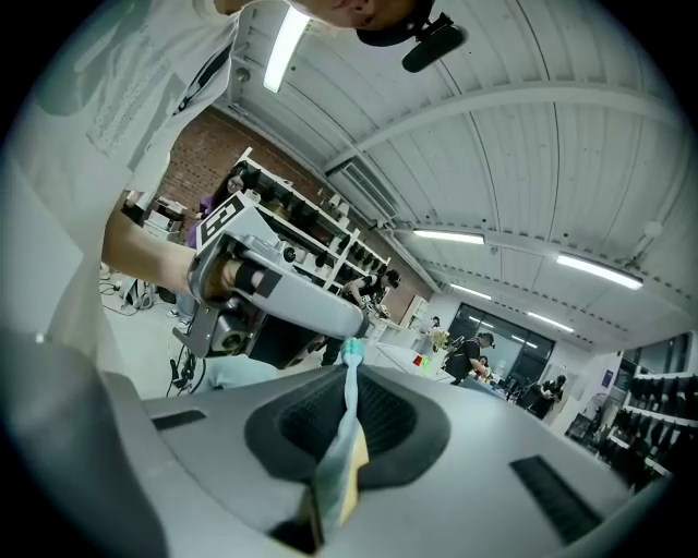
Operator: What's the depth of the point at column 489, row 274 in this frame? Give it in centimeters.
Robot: 335.5 centimeters
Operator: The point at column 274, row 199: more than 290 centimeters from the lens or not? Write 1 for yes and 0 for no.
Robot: 0
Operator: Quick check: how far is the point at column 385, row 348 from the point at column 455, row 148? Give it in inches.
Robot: 87.8 inches
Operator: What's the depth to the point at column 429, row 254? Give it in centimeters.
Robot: 445.0 centimeters
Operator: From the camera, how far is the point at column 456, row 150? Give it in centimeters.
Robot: 135.1 centimeters
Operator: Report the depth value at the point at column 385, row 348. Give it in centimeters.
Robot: 141.2 centimeters
